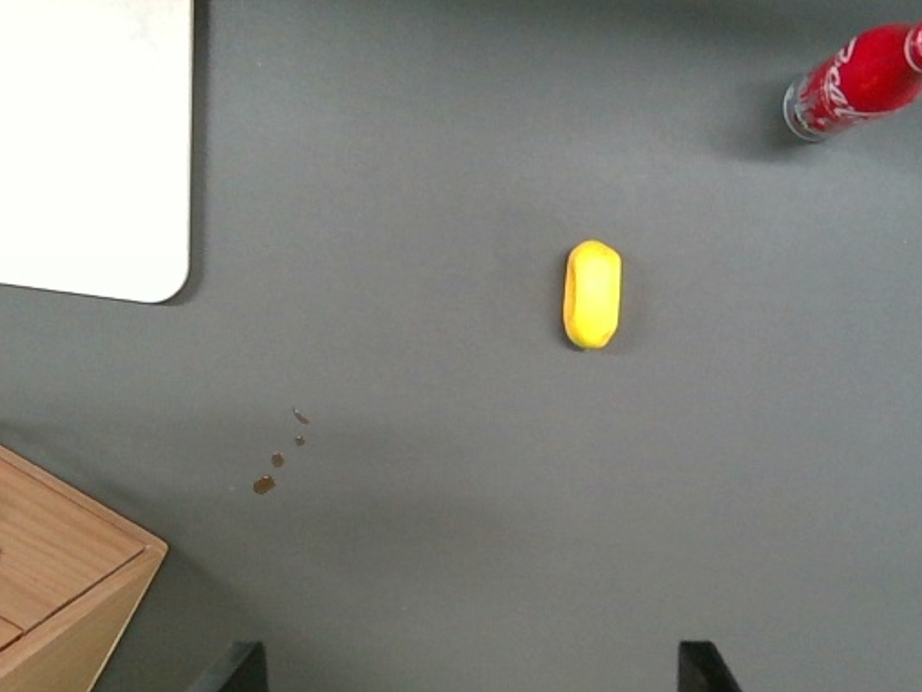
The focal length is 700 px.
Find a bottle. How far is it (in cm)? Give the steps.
Location: (881, 71)
Opposite edges: (863, 33), (900, 108)
Size in the image = √((900 - 863)² + (108 - 33)²) = 84 px
Physical size ≈ 4.9 cm
Depth = focal length · physical size / size in the image = 700 · 4.9 / 84 = 40.8 cm
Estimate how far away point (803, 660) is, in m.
0.63
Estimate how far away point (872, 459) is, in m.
0.59
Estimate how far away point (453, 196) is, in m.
0.55
